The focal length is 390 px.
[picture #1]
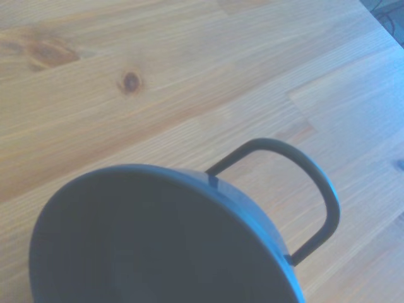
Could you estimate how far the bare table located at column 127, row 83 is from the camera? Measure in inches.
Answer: 12
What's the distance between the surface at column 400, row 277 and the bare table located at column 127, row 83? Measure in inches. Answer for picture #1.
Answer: 10
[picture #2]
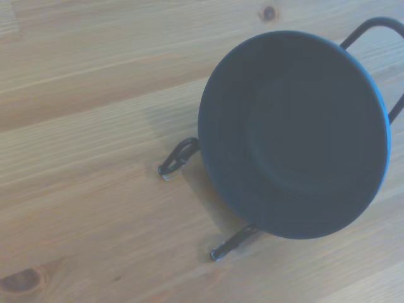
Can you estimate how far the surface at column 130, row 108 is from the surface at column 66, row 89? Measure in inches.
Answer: 2
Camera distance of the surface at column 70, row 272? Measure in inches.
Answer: 10
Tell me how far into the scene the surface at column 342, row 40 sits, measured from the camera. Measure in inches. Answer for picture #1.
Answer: 16
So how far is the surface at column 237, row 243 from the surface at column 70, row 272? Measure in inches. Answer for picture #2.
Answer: 4
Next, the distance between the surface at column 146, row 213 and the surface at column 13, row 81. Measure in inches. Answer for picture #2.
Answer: 6
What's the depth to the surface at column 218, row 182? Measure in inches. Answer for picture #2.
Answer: 11
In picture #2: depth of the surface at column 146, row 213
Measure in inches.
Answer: 11
